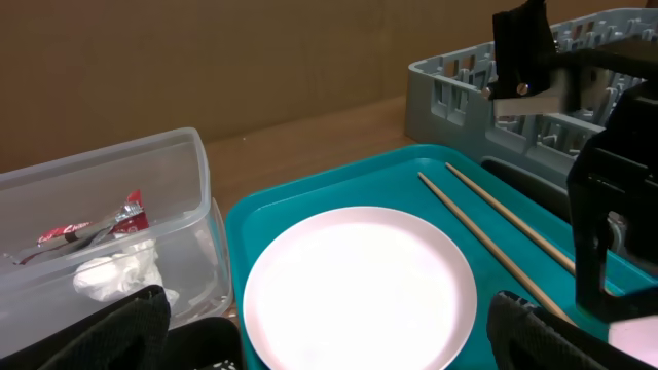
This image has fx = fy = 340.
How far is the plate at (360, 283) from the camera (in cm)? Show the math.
True size ≈ 18.5 cm
Edge pixels: (245, 287), (475, 287)
Size in the image = 475 − 245 = 230 px
Distance from the camera = focal length × true size / size in the image = 340 × 18.5 / 230 = 27.3 cm
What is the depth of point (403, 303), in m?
0.27
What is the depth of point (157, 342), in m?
0.09
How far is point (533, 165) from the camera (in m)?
0.34
